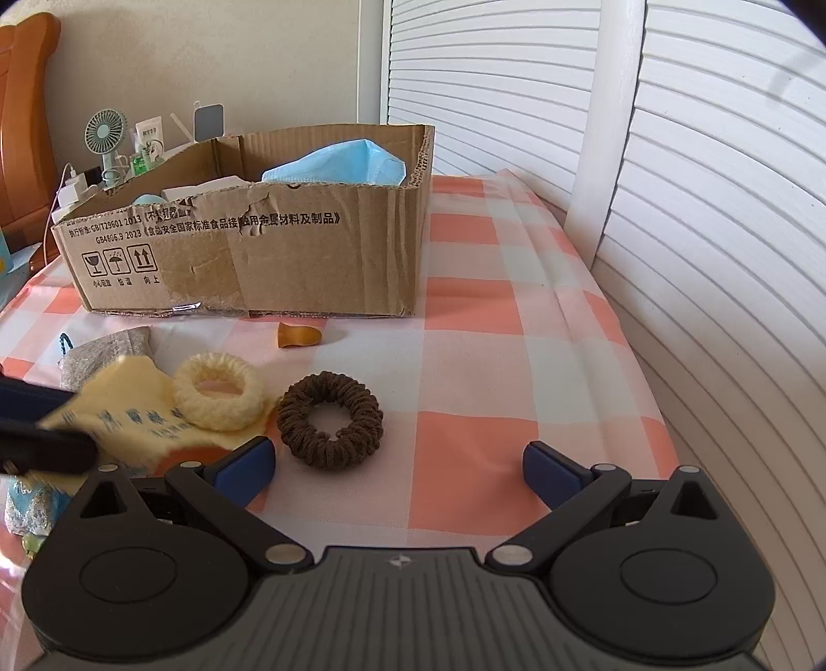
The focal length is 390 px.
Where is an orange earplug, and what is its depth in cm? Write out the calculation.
Pixel: (290, 336)
Edge pixels: (276, 335), (321, 335)
Size in the image = 321 - 276 = 45 px
Real size ≈ 2.4 cm
Depth = focal length * real size / size in the image = 390 * 2.4 / 45 = 20.8 cm
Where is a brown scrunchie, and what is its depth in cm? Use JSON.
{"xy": [360, 438], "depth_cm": 14.5}
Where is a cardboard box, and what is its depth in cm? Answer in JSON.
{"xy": [259, 248], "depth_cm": 18.4}
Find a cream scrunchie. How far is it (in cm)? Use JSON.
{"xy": [233, 413], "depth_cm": 15.0}
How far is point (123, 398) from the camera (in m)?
0.12
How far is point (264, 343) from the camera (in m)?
0.20
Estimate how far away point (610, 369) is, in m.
0.19
